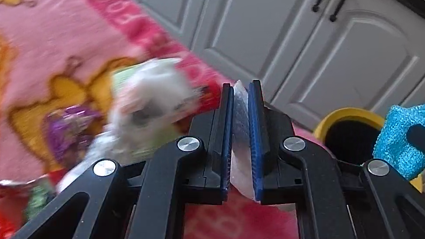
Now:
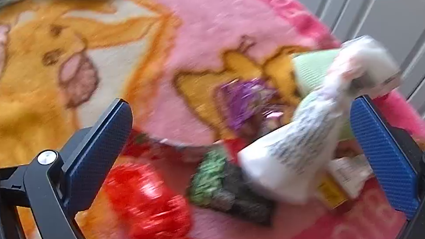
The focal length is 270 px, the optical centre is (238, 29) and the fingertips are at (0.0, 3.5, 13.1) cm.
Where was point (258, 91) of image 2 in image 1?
[73, 120]
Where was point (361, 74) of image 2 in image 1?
[144, 106]
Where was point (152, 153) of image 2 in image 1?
out of view
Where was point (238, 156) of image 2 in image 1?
[56, 189]
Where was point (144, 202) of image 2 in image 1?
out of view
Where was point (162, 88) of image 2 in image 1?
[1, 128]
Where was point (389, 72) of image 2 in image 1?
[178, 99]
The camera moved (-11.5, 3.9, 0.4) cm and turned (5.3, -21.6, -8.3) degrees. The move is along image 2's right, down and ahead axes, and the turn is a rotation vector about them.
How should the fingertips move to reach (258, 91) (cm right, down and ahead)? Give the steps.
Match in image 1: (73, 120)
Lens distortion: too large to triangulate
Estimated depth ≈ 27.7 cm
Right of the camera = (x - centre x) · depth / focal length = (258 - 238) · 27.7 / 270 = 2.1 cm
Down from the camera = (y - centre y) · depth / focal length = (91 - 29) · 27.7 / 270 = 6.4 cm
From the fingertips = (right, down, depth) - fingertips = (2.1, 6.4, 27.7) - (0.0, 3.5, 13.1) = (2.1, 2.9, 14.6) cm
Between the fingers? no
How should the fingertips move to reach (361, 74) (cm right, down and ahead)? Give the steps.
Match in image 1: (144, 106)
Lens distortion: too large to triangulate
Estimated depth ≈ 21.7 cm
Right of the camera ≈ 10.9 cm
Down from the camera ≈ 4.0 cm
From the fingertips = (right, down, depth) - fingertips = (10.9, 4.0, 21.7) - (0.0, 3.5, 13.1) = (10.9, 0.5, 8.6) cm
Between the fingers? no
